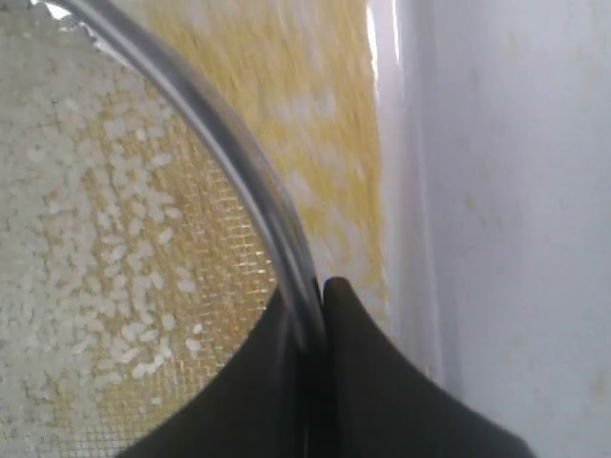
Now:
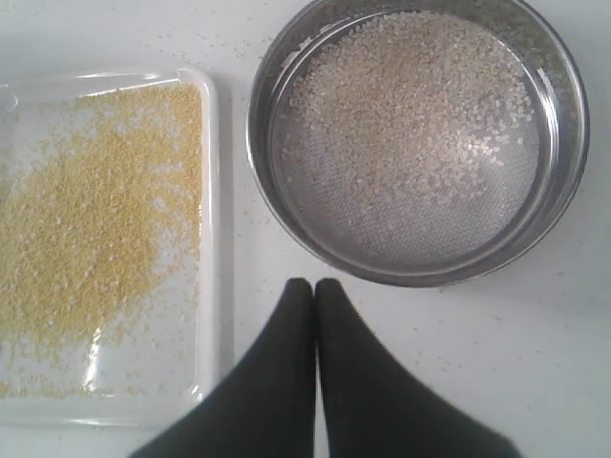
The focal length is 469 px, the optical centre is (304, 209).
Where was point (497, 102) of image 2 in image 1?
out of view
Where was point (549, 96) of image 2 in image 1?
out of view
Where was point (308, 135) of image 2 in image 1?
out of view
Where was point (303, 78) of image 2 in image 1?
out of view
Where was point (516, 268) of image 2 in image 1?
out of view
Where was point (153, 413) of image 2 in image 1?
out of view
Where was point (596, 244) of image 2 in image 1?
out of view
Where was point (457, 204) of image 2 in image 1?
out of view
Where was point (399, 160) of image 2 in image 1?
out of view
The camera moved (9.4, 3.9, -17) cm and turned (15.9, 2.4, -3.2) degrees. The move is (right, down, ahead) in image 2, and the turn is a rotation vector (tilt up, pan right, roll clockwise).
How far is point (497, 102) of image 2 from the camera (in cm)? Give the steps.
Same point in image 1: out of view, so can't triangulate
Depth: about 33.1 cm
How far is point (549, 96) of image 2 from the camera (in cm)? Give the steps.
Same point in image 1: out of view, so can't triangulate
Depth: about 31.7 cm
